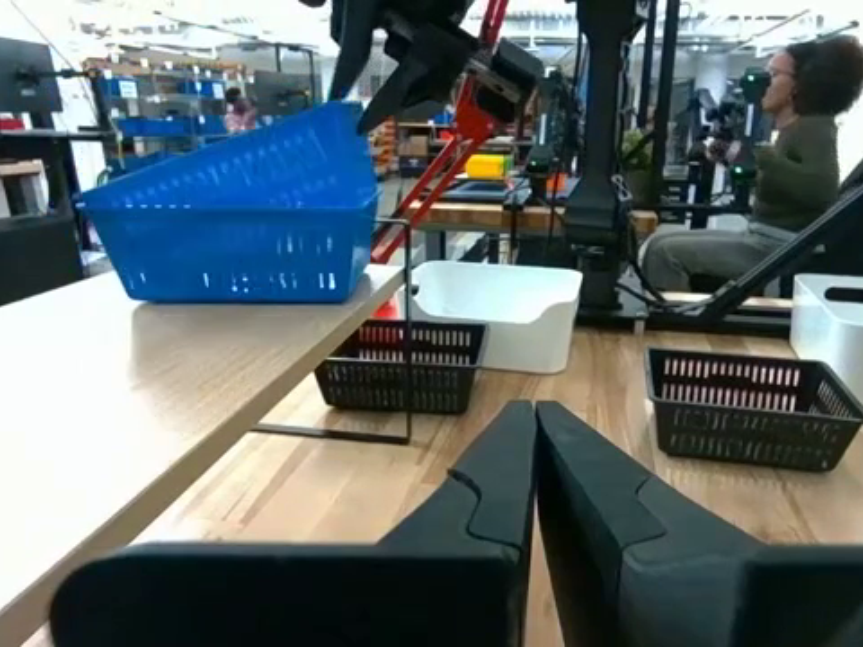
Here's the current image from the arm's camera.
Taken left-right from the claw, the black bin located at (x=766, y=412) is located 19 centimeters to the right.
The left-right offset of the blue basket located at (x=236, y=223) with respect to the end effector is 15 centimeters to the left.
The along-axis distance from the fingertips to the blue basket located at (x=236, y=223) works out to 23 centimeters.
